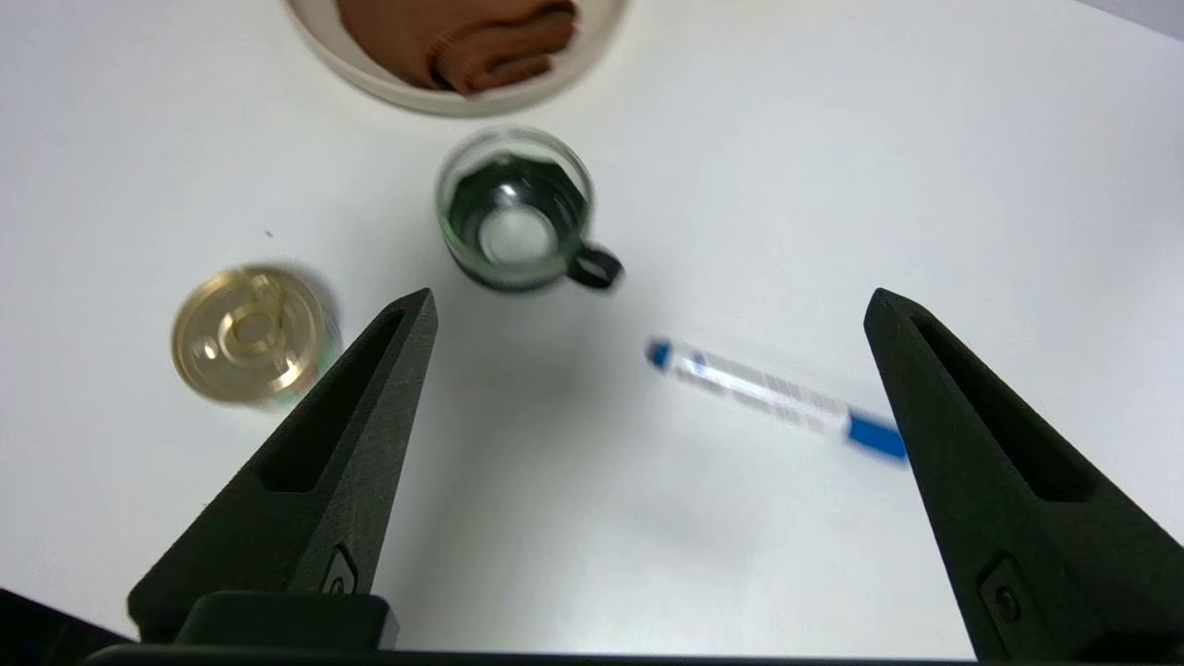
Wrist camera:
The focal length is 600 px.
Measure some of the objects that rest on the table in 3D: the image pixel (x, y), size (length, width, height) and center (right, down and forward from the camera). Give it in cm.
1. glass cup: [514, 205], [8.3, 8.2, 4.6], [-3.7, -5.9, 32.3] cm

